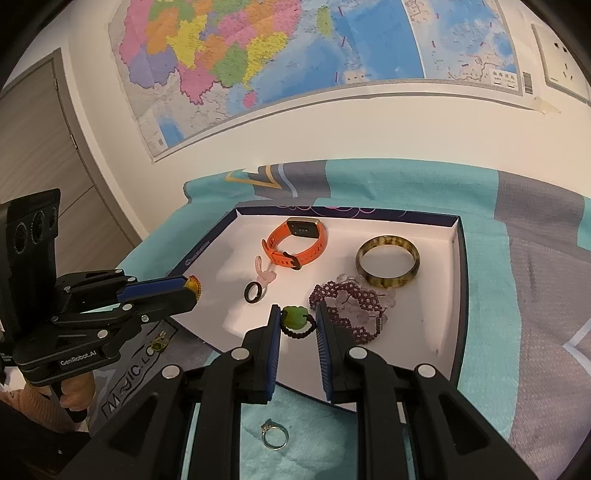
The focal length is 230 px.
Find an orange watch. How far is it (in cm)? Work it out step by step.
Location: (298, 227)
Edges: (273, 263), (321, 222)
Apparent size = sqrt((321 - 273)^2 + (263 - 222)^2) = 63 px
Real size ≈ 6.8 cm
Depth = focal length * real size / apparent size = 230 * 6.8 / 63 = 24.8 cm
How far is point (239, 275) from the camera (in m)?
0.255
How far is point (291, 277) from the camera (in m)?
0.229
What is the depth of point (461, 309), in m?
0.124
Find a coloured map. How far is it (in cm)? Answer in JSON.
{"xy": [185, 92], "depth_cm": 35.6}
